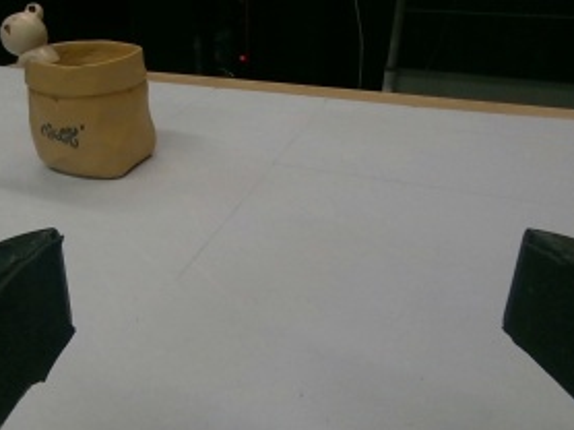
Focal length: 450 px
What does the pot measure across? [centimetres] Digits only.

7.8

What's the camera's distance to the pot? [centimetres] Digits only.

27.9

